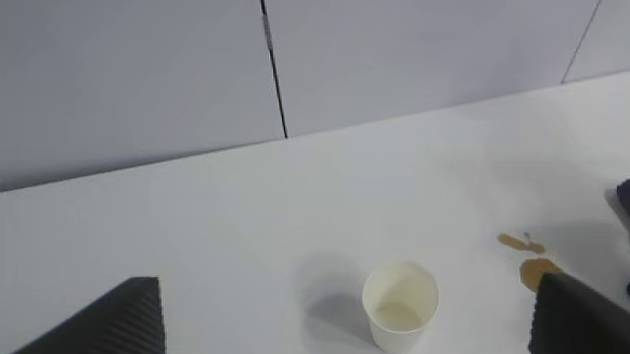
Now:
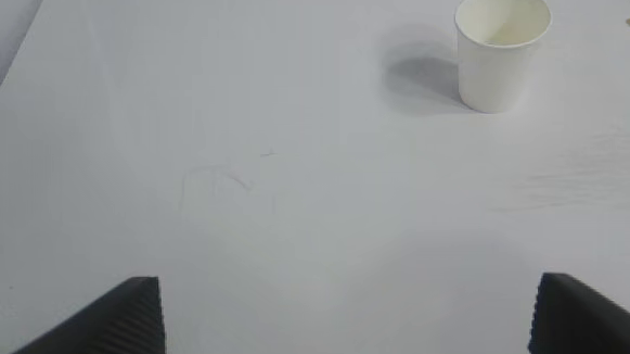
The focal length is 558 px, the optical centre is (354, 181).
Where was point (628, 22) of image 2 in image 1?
[499, 238]
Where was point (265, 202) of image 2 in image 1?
out of view
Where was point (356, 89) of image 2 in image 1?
[278, 337]
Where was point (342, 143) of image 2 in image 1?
out of view
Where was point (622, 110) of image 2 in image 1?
[503, 338]
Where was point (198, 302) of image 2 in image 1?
out of view
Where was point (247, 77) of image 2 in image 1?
[174, 333]
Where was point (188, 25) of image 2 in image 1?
[106, 272]
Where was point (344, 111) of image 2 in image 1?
out of view
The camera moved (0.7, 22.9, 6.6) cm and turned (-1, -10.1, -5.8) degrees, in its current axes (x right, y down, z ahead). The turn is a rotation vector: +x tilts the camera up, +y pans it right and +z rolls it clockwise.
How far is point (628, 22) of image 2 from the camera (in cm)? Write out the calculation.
Same point in image 1: (499, 238)
Lens distortion: small
With the camera's turn undone = (499, 238) rotated by (1, 10.1, 5.8) degrees = (603, 252)
Disparity in y = 252 − 22 = 230 px
Pixels from centre = 252 − 181 = 71 px
Depth = (focal length × move down − pixels from centre × move ahead) ÷ disparity = (558 × 22.9 − 71 × 6.6) ÷ 230 = (12778.2 − 468.6) ÷ 230 = 12309.6 ÷ 230 = 53.5 cm
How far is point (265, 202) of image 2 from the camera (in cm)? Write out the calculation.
Same point in image 1: out of view, so can't triangulate
Depth ≈ 44.4 cm
